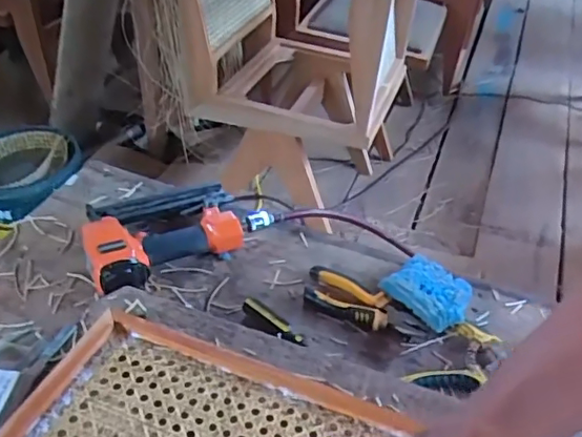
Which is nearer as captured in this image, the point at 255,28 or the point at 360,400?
the point at 360,400

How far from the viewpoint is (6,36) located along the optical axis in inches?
69.86

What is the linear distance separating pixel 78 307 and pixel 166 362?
0.22 m

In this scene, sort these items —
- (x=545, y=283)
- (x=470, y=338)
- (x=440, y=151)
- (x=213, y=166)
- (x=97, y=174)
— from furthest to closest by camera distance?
(x=440, y=151) → (x=213, y=166) → (x=545, y=283) → (x=97, y=174) → (x=470, y=338)

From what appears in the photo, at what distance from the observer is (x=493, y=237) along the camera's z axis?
6.623ft

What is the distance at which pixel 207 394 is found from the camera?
1.706ft

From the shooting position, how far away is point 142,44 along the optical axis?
163.8 centimetres

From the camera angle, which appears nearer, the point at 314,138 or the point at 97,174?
the point at 97,174

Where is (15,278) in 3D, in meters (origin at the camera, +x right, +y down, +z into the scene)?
(-0.341, 0.075, 0.726)

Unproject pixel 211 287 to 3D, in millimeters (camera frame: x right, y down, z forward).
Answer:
(-101, 87, 746)

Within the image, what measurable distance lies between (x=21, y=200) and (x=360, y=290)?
1058 mm

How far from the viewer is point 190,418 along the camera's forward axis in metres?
0.50

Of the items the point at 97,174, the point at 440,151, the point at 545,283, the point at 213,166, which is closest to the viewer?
the point at 97,174

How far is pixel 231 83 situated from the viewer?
2.01m

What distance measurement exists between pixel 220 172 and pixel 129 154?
0.39 meters

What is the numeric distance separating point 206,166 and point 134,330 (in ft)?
5.18

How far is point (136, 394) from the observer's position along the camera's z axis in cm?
51.0

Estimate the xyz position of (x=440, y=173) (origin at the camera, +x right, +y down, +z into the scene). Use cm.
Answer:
(60.5, -18.0, 237.5)

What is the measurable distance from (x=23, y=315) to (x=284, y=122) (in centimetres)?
105.7

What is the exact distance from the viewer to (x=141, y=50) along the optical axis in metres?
1.64

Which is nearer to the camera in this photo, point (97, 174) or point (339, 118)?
point (97, 174)

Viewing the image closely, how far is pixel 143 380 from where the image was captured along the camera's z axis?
1.712 feet

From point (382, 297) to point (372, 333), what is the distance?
48mm
